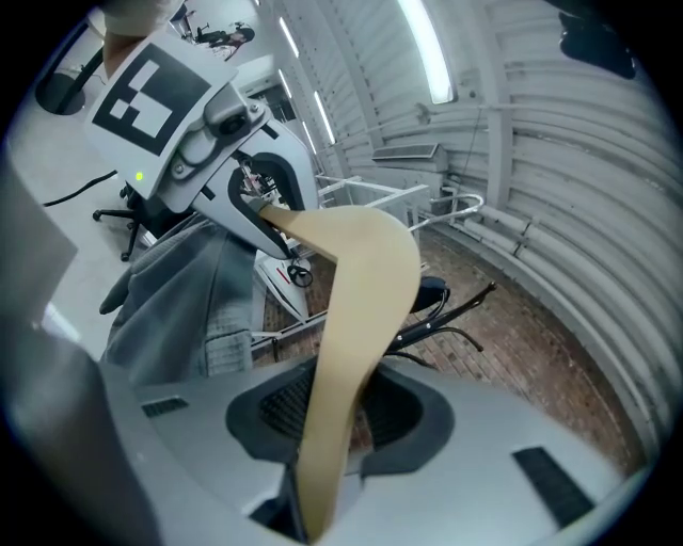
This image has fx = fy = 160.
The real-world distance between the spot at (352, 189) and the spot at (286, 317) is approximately 1285 millimeters.
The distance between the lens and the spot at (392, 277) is 90 millimeters.
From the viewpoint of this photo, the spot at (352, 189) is 1382 millimeters away.
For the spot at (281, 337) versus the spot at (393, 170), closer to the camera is the spot at (281, 337).
